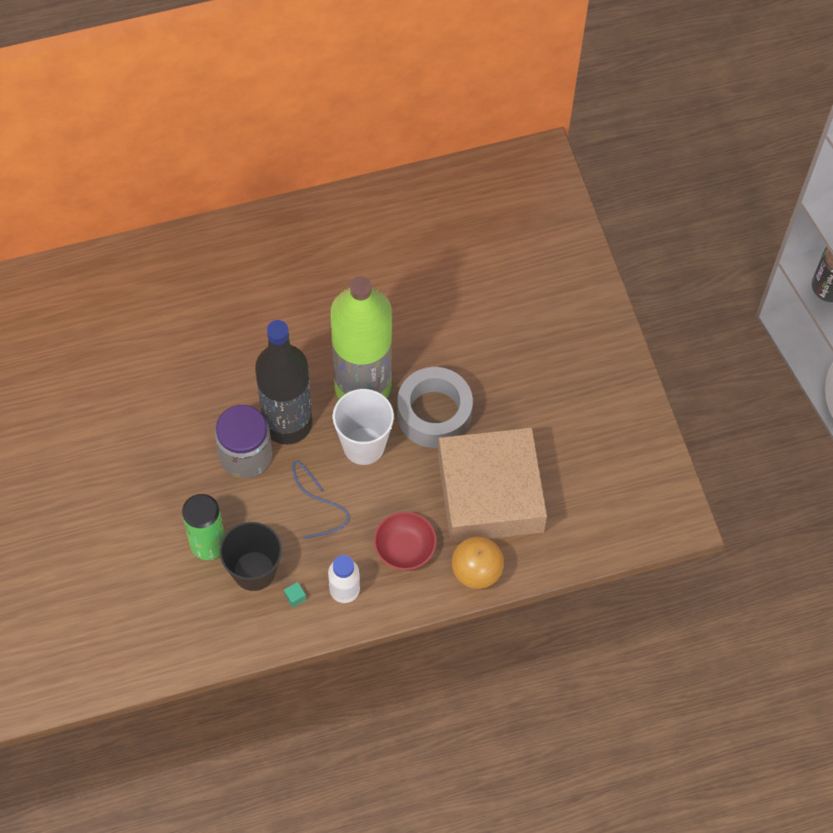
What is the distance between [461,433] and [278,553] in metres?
0.349

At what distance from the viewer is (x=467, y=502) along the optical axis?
2810 millimetres

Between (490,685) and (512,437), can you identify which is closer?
(512,437)

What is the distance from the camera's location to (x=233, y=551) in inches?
110.37

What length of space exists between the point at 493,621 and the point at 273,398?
2.885 feet

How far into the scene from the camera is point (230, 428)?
2815 millimetres

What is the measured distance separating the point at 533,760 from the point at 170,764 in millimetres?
635

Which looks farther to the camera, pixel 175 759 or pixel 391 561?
pixel 175 759

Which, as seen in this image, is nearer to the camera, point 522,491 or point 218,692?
point 522,491

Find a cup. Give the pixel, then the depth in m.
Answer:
(363, 425), 2.919 m

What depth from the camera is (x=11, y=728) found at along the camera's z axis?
272.2 cm

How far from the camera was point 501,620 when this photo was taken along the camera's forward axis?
3482 mm

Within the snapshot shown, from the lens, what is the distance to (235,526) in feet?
9.086

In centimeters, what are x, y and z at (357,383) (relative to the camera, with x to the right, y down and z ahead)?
(-8.7, -4.9, 286.1)

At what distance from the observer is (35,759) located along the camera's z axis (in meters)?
3.360

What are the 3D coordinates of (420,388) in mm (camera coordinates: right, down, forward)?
(6, -43, 2932)

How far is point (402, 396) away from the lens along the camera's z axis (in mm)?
2901

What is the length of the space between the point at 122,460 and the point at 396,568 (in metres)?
0.453

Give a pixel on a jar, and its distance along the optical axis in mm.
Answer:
(243, 441), 2806 mm
